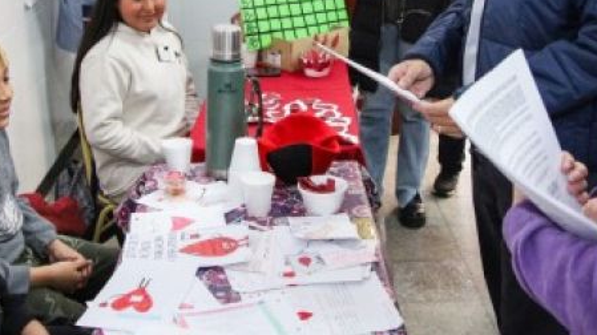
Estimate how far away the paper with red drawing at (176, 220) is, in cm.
179.4
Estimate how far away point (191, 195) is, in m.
1.908
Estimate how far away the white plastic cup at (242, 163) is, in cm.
187.7
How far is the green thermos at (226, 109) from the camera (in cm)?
201.4
